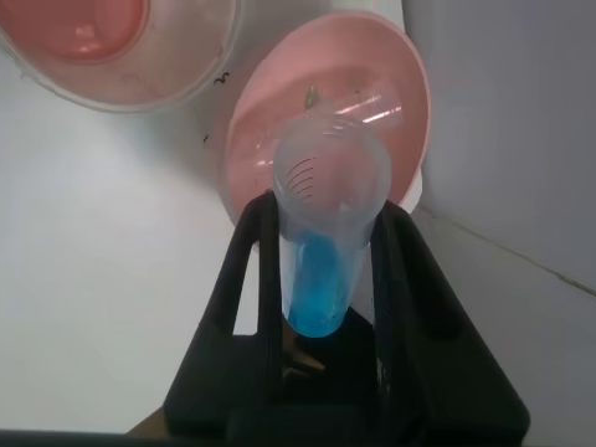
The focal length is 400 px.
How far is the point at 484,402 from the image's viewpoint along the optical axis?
6.8 cm

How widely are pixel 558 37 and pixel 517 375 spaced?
38.6 centimetres

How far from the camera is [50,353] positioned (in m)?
0.261

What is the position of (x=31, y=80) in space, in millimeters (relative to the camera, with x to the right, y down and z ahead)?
(-133, -71, 197)

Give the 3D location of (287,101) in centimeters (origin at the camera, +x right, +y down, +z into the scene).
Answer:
(-0.7, -8.4, 27.9)

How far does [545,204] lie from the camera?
312 millimetres

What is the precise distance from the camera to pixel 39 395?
269 mm

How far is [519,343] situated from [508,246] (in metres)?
0.133

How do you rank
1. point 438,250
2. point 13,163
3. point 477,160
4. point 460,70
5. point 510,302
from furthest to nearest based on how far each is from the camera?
point 438,250 > point 510,302 > point 477,160 > point 460,70 > point 13,163

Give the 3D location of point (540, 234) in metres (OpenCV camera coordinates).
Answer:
(0.199, 0.009, 0.333)

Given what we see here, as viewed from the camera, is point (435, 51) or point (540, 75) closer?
point (540, 75)

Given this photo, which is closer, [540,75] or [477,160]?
[540,75]

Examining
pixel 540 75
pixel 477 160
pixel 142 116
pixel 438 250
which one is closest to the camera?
pixel 142 116

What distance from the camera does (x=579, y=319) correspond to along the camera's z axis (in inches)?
13.70

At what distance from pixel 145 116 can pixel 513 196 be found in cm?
28.7

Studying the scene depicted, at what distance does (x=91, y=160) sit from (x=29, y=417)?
0.189 meters

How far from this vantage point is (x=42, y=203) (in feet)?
0.730

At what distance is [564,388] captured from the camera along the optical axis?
414 millimetres

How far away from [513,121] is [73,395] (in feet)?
1.228

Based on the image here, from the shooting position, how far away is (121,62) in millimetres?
217

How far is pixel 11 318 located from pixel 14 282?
0.025m

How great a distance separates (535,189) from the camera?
31.1 cm

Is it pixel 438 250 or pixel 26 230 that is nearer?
pixel 26 230
